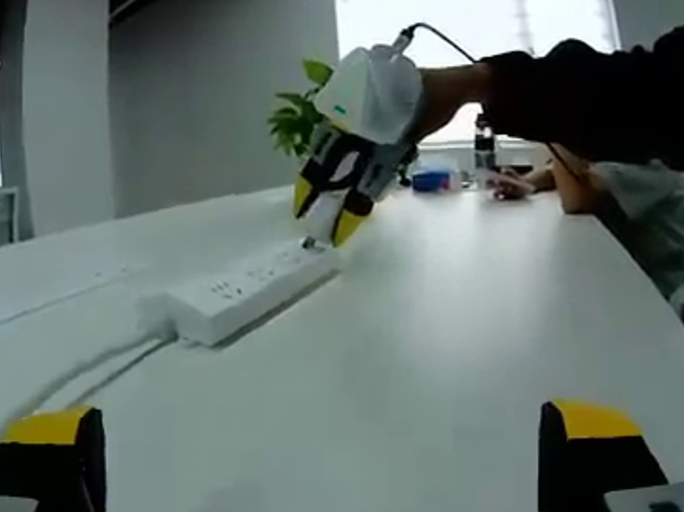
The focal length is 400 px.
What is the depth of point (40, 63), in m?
2.43
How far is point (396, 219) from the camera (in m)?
0.73
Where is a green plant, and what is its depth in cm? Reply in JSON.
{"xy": [292, 124], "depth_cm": 103.9}
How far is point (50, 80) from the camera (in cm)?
253.5
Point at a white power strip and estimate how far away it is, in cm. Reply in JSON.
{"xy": [209, 308], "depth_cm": 28.4}
